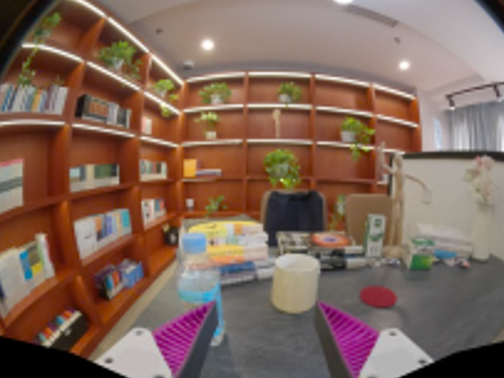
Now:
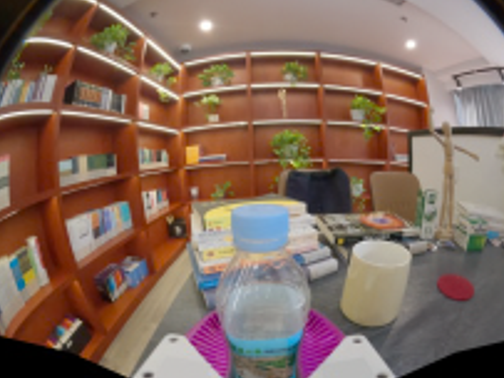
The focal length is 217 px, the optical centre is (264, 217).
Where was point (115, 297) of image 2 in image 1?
[112, 295]
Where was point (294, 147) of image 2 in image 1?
[284, 166]
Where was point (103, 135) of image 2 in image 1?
[108, 146]
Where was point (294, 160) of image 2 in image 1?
[284, 178]
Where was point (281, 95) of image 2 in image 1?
[275, 115]
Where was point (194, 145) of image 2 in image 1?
[192, 159]
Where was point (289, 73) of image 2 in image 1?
[284, 94]
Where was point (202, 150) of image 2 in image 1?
[199, 164]
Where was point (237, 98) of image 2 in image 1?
[234, 116]
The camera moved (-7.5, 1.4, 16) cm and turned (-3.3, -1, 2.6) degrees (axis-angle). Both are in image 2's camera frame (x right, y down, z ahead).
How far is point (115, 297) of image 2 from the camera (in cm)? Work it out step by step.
Same point in image 1: (112, 295)
Lens distortion: too large to triangulate
Estimated depth ≈ 125.2 cm
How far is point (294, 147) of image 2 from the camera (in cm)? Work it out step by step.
Same point in image 1: (284, 166)
Lens distortion: small
Corrected for the turn = (284, 166) rotated by (3.3, 1, -2.6) degrees = (286, 152)
Disparity in x = 286 − 294 = -8 px, too small to triangulate
Estimated depth ≈ 218.6 cm
